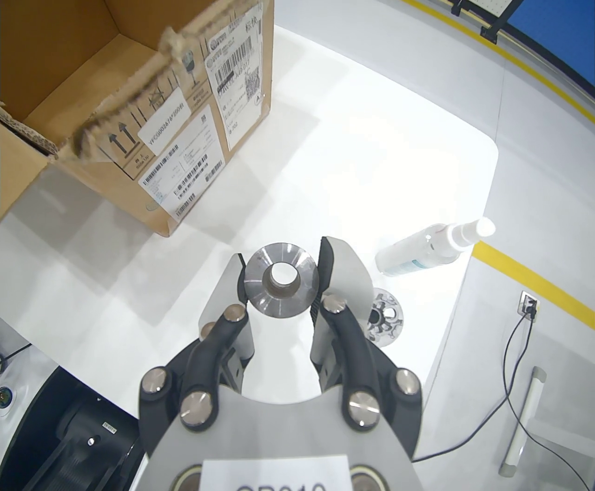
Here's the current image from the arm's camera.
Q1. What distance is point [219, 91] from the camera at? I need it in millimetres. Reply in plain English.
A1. The camera is separated from point [219, 91] by 203 mm.

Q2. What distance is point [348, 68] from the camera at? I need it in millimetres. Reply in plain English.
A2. The camera is separated from point [348, 68] by 360 mm.

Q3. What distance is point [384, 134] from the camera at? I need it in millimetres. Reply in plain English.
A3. The camera is separated from point [384, 134] by 334 mm.

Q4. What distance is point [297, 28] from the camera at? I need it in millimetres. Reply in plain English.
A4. The camera is separated from point [297, 28] by 1290 mm.

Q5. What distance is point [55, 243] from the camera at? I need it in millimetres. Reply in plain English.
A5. The camera is separated from point [55, 243] by 264 mm.

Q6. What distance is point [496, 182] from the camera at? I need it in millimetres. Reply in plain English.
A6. The camera is separated from point [496, 182] by 1121 mm.

